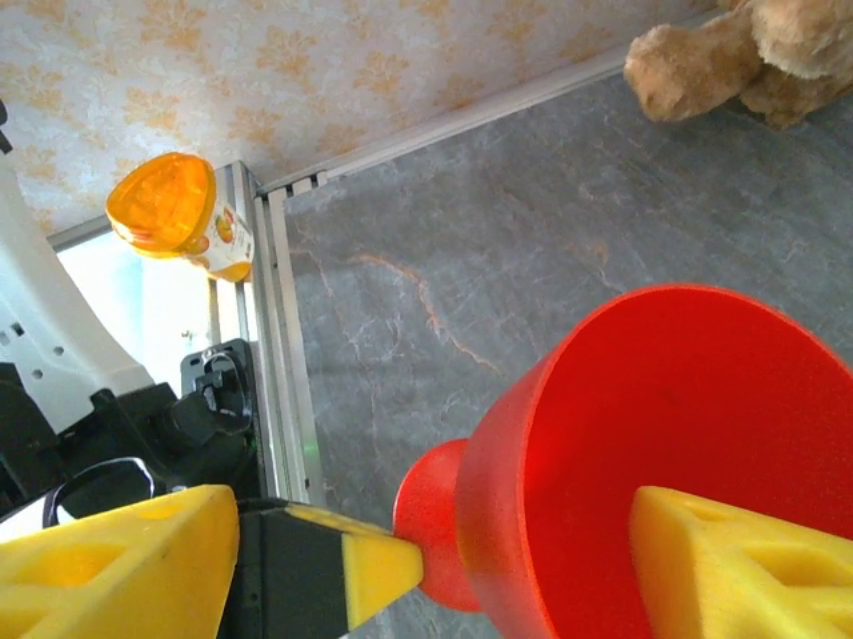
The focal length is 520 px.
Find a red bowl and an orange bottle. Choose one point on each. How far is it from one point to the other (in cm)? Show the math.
Red bowl: pixel (691, 389), depth ≈ 13.1 cm
Orange bottle: pixel (167, 212), depth ≈ 43.1 cm
Offset across the image ≈ 30.4 cm
Depth offset = 43.1 - 13.1 = 30.0 cm
Straight-line distance = sqrt(offset across the image^2 + depth offset^2) = sqrt(30.4^2 + 30.0^2) = 42.7 cm
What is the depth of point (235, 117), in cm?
52.6
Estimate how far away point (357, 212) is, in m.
0.509
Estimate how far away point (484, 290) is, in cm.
44.4
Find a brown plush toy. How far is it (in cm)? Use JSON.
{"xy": [780, 53], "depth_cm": 31.2}
